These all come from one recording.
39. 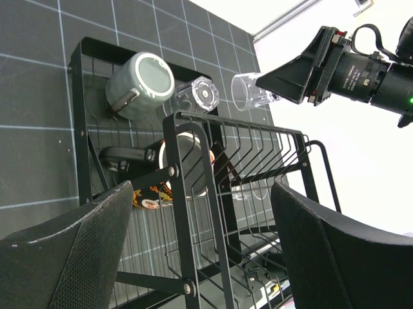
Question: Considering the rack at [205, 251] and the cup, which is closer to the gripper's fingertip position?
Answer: the cup

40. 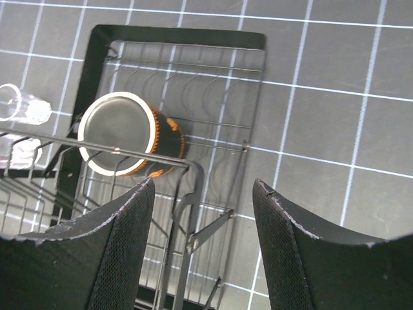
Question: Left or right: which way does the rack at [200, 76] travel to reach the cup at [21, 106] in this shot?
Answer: left

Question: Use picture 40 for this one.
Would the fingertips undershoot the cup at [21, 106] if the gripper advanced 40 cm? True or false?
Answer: false

